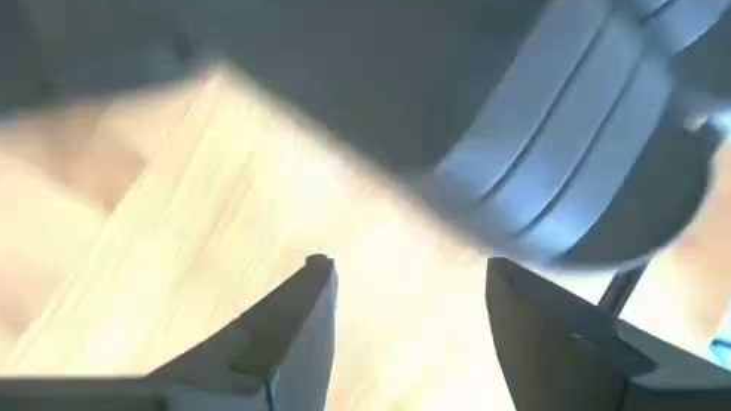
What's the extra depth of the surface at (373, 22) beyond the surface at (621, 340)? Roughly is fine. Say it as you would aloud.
Ten centimetres.
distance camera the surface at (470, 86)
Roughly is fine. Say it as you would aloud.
Sixteen centimetres.
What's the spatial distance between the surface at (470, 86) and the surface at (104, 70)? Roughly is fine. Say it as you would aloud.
Twenty-three centimetres.
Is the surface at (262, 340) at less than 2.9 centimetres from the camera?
No.
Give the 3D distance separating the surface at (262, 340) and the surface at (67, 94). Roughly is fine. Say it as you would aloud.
Twenty-nine centimetres.
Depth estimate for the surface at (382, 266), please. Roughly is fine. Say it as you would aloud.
Twenty centimetres.
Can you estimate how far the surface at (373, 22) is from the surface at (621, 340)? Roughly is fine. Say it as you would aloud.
Thirteen centimetres.
